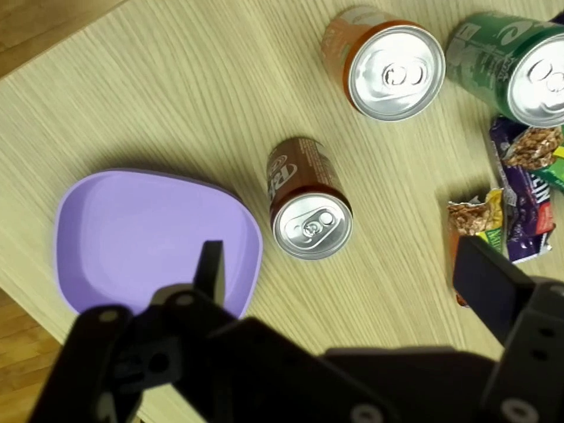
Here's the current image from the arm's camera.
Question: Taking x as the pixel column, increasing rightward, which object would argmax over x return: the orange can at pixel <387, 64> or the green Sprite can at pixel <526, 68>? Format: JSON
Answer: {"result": "the green Sprite can"}

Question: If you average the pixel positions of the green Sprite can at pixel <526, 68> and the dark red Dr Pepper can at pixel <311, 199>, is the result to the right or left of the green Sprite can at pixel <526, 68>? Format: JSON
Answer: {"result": "left"}

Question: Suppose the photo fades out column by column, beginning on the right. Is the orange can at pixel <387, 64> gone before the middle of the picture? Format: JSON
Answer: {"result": "yes"}

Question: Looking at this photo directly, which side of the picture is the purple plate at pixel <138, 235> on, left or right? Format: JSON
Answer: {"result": "left"}

